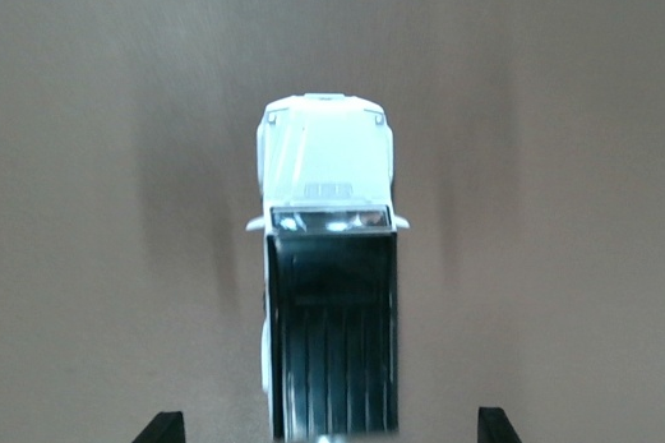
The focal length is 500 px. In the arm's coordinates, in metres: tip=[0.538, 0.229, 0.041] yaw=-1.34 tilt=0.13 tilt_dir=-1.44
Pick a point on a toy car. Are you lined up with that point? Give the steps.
Toy car: pixel (328, 220)
Where the gripper would land: (334, 419)
Gap right in the picture ≈ -0.001 m
Gap up in the picture ≈ 0.067 m
Picture right, in the arm's axes = (cos(yaw), sin(yaw)) = (cos(-1.34), sin(-1.34)) = (0.229, -0.973)
Picture up, in the arm's axes = (-sin(yaw), cos(yaw)) = (0.973, 0.229)
Move = gap right · picture right + gap up · picture up = -0.001 · (0.229, -0.973) + 0.067 · (0.973, 0.229) = (0.065, 0.016) m
Goal = tip + move = (0.538, 0.229) + (0.065, 0.016) = (0.603, 0.245) m
Distance to move = √(0.065² + 0.016²) = 0.067 m
Lined up (within 0.02 m)? 0.067 ≥ 0.02, so no
